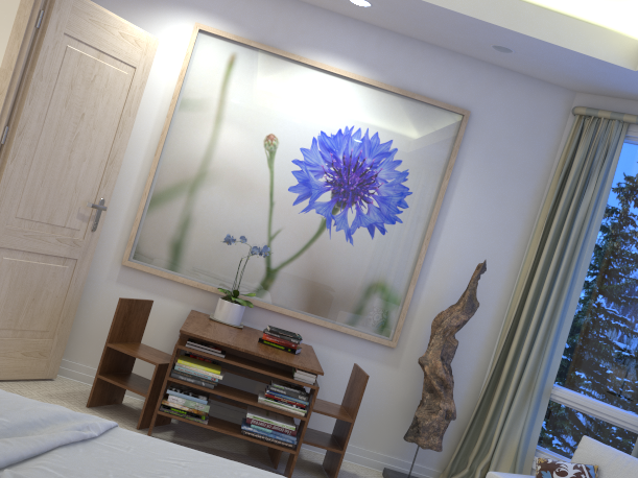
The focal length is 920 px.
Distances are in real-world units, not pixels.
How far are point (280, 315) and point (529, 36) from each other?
2096 mm

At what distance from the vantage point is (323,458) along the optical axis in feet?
17.6

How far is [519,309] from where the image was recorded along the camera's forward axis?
5479mm

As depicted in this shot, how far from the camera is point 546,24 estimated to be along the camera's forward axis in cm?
465

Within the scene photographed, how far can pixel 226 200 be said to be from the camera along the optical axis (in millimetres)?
5382

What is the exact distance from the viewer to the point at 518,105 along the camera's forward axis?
550cm

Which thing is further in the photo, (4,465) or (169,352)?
(169,352)

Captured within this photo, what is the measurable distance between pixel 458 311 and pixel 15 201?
8.20 feet

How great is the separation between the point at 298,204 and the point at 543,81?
1.62 metres

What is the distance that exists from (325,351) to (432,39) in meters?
1.91

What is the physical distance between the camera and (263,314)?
17.8ft

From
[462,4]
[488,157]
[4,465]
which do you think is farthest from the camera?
[488,157]

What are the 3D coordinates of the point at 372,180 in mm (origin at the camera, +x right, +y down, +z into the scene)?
(312, -346, 5441)

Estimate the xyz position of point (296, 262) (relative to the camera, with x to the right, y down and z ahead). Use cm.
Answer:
(-14, 14, 543)

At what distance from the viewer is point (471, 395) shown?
18.2 ft

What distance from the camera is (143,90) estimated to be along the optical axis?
519 cm

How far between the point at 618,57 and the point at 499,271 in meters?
1.45

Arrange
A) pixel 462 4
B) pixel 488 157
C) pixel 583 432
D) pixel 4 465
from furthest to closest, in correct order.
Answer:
1. pixel 488 157
2. pixel 583 432
3. pixel 462 4
4. pixel 4 465

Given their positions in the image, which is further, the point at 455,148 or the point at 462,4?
the point at 455,148

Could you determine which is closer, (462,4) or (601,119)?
(462,4)

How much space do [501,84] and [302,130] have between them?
47.6 inches

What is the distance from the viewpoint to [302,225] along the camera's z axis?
5421mm

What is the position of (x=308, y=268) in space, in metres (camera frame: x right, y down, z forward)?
(-0.06, 0.18, 5.43)
